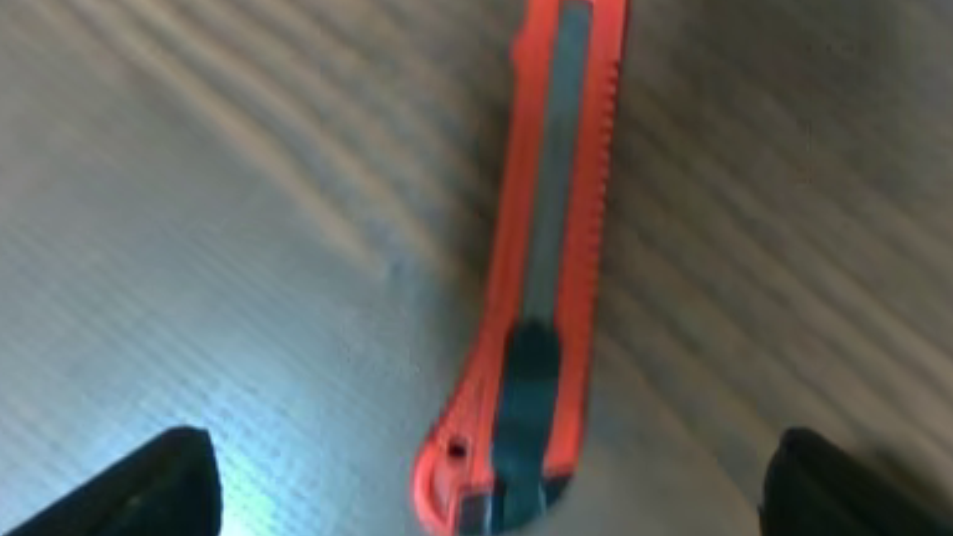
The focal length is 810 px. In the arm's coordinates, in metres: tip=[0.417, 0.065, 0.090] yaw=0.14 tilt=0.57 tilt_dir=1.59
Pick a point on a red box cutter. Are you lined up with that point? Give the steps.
Red box cutter: at (497, 457)
Where the gripper would land: (449, 374)
Offset right in the image ≈ 0.011 m
Offset up in the image ≈ -0.018 m
Image right, in the arm's axes = (cos(yaw), sin(yaw)) = (cos(0.14), sin(0.14)) = (0.990, 0.140)
Image up, in the arm's axes = (-sin(yaw), cos(yaw)) = (-0.140, 0.990)
Move = offset right × image right + offset up × image up = 0.011 × (0.990, 0.140) + (-0.018) × (-0.140, 0.990) = (0.013, -0.016) m
Goal = tip + move = (0.417, 0.065) + (0.013, -0.016) = (0.430, 0.049) m
Length of the move = √(0.013² + (-0.016)²) = 0.021 m
Lined up (within 0.02 m)? 0.021 ≥ 0.02, so no
